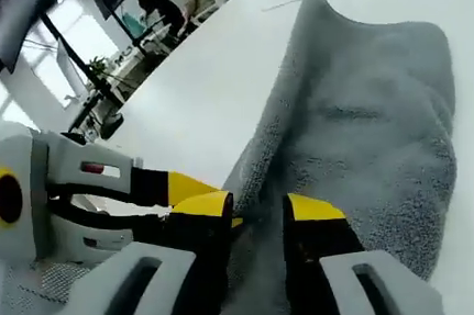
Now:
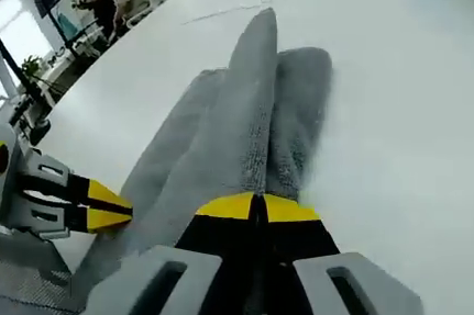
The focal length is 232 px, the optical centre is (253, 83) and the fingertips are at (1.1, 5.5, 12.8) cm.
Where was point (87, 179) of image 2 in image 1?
[164, 172]
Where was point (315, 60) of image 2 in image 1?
[429, 34]
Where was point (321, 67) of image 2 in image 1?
[438, 41]
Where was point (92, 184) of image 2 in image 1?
[173, 178]
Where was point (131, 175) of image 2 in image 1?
[235, 167]
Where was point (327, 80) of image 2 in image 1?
[445, 54]
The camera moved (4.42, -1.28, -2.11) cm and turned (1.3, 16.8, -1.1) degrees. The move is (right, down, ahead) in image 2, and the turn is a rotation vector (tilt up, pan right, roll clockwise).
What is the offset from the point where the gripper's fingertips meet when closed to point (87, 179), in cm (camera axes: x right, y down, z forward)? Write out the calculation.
Same point in image 1: (164, 172)
Lens distortion: too large to triangulate
Depth by eye ~ 16.3 cm
Right of the camera ~ -15.6 cm
Down from the camera ~ 9.1 cm
Offset = (right, down, depth) - fingertips = (-15.6, 9.1, 16.3) - (1.1, 5.5, 12.8) = (-16.7, 3.6, 3.5) cm
Between the fingers? no
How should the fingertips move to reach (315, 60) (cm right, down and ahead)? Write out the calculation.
Same point in image 1: (429, 34)
Lens distortion: too large to triangulate
Depth by eye ~ 24.1 cm
Right of the camera ~ 6.6 cm
Down from the camera ~ -2.4 cm
Offset = (right, down, depth) - fingertips = (6.6, -2.4, 24.1) - (1.1, 5.5, 12.8) = (5.5, -7.9, 11.3) cm
Between the fingers? no
